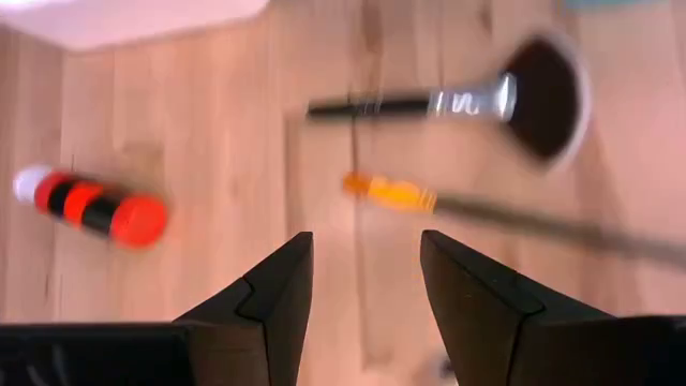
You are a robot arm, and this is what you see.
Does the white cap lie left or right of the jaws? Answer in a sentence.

In this image, the white cap sits on the gripper's left.

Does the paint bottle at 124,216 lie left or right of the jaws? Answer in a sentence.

In this image, the paint bottle at 124,216 sits on the gripper's left.

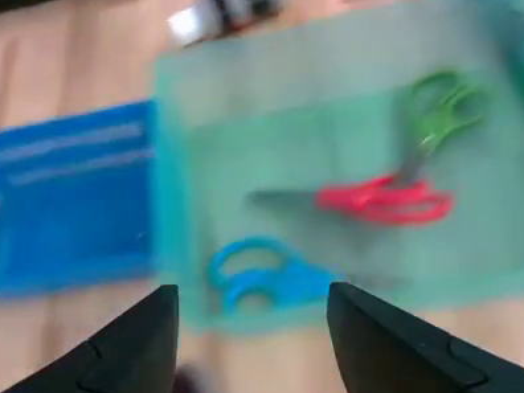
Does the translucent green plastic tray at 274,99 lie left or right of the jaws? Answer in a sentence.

In this image, the translucent green plastic tray sits on the gripper's right.

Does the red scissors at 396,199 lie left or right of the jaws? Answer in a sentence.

In this image, the red scissors at 396,199 sit on the gripper's right.

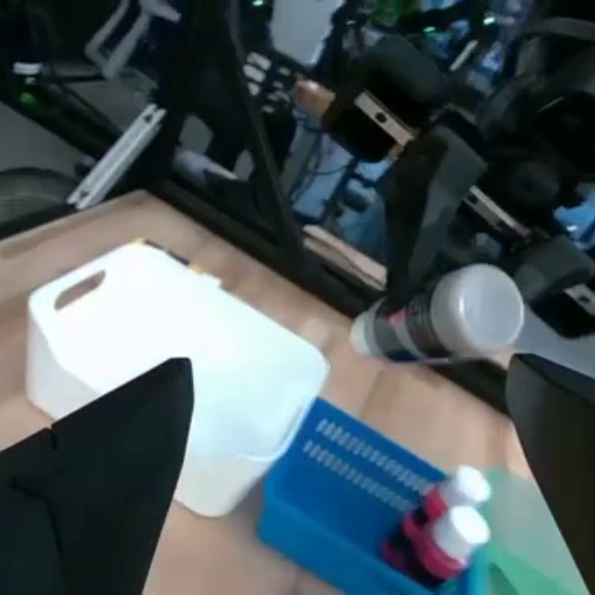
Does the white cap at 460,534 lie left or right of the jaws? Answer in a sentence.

In this image, the white cap at 460,534 sits on the gripper's right.

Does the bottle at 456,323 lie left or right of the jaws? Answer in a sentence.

In this image, the bottle at 456,323 sits on the gripper's right.

